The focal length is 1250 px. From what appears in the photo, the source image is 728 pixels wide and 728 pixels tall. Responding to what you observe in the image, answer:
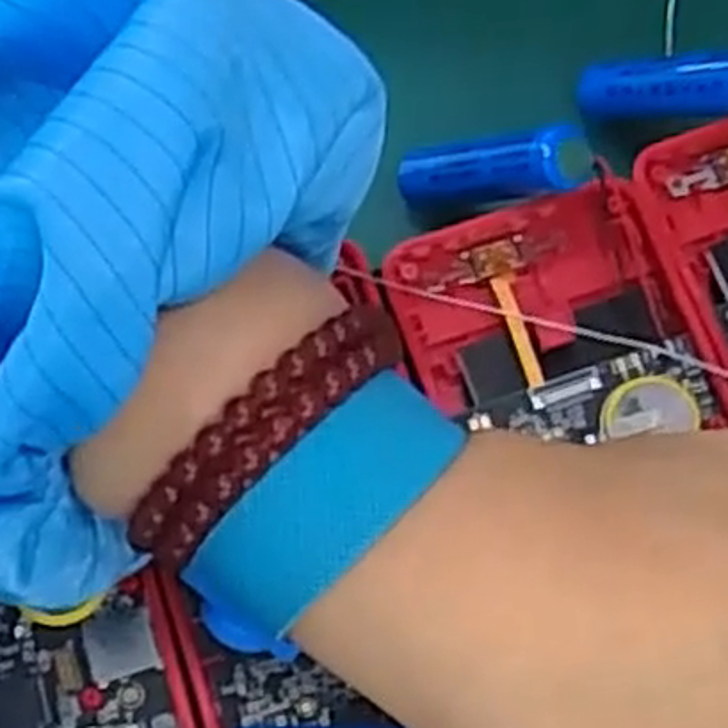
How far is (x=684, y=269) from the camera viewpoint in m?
0.283

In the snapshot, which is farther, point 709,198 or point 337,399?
point 709,198

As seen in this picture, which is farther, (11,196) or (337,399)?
(337,399)

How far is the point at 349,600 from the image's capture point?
19.6 cm

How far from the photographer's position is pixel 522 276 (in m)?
0.283

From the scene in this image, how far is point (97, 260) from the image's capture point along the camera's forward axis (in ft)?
0.567

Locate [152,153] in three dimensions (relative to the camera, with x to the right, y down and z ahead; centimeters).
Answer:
(-2.9, -2.8, 17.6)

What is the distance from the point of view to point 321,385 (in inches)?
7.89

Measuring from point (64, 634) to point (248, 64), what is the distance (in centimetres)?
12.5

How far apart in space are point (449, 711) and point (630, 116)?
0.541ft

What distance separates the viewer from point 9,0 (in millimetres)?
186

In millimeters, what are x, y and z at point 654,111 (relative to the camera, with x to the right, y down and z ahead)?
(69, -60, 298)

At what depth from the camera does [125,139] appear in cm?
17.6

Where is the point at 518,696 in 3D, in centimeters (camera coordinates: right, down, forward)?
(2.4, 5.1, 18.8)

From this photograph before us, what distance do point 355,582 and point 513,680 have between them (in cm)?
2.9

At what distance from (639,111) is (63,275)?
17.4 cm

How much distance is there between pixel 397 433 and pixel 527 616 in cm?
4.3

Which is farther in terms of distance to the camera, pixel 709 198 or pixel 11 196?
pixel 709 198

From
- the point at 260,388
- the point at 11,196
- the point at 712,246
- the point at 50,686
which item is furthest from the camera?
the point at 712,246

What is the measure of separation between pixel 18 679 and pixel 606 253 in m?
0.156

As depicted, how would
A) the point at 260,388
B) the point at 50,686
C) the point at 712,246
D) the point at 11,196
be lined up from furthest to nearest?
the point at 712,246
the point at 50,686
the point at 260,388
the point at 11,196

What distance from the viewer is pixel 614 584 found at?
19.0 centimetres

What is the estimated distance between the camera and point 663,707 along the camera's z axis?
7.21 inches
